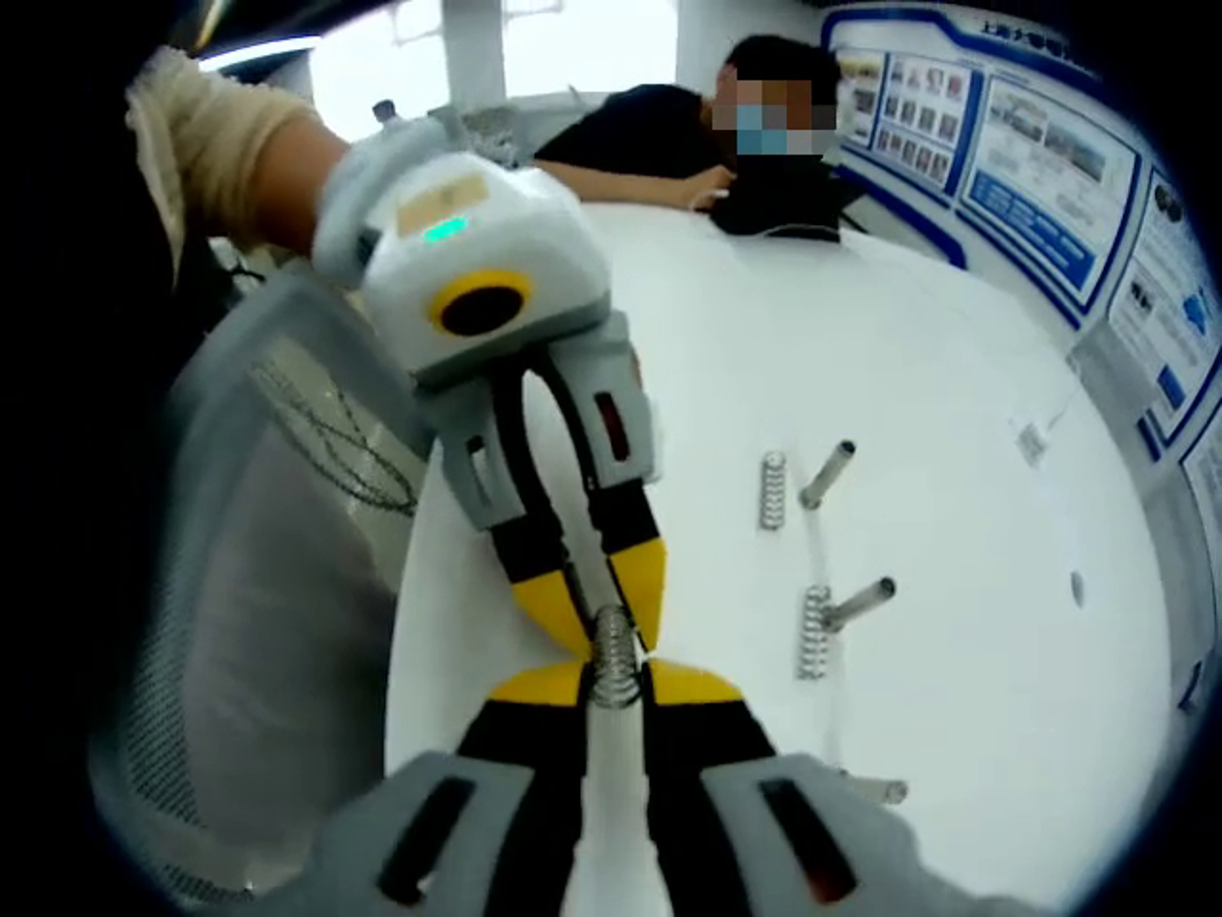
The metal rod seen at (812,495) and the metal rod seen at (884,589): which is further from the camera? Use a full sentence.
Between the metal rod seen at (812,495) and the metal rod seen at (884,589), the object deeper in the scene is the metal rod seen at (812,495).
